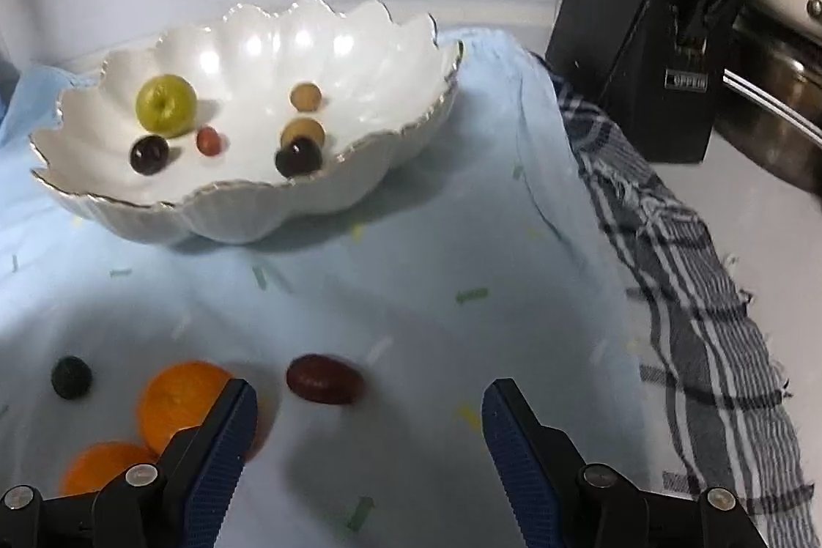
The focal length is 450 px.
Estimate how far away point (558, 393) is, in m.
0.162
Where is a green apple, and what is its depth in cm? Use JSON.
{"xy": [166, 105], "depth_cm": 28.8}
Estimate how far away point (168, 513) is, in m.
0.065
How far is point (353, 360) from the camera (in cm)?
18.5
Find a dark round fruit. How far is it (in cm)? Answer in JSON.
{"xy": [72, 377], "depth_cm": 17.5}
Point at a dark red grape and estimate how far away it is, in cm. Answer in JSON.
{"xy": [324, 379], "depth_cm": 17.2}
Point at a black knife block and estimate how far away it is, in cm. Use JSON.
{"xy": [650, 17], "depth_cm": 21.3}
